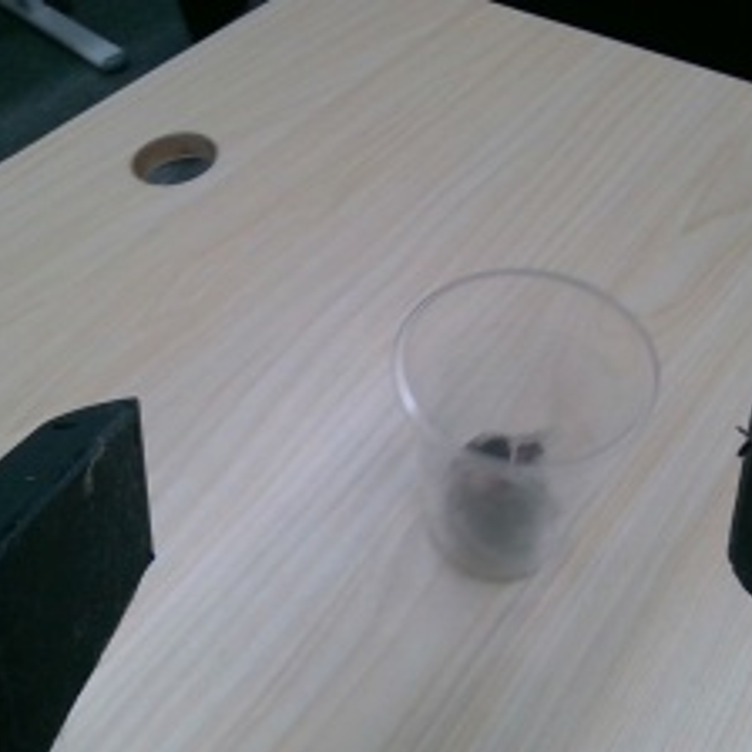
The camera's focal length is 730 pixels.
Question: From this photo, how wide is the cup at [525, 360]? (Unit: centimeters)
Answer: 7.1 centimeters

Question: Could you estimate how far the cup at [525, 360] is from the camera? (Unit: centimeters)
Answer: 24.1 centimeters

